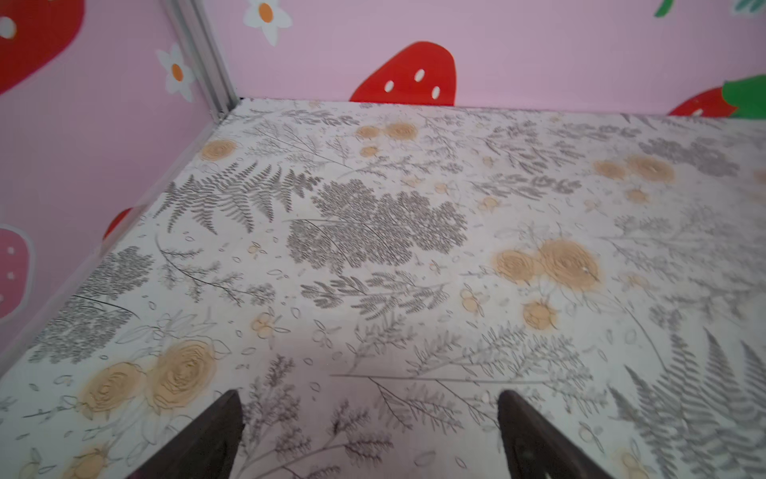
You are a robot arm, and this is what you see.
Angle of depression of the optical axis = 50 degrees
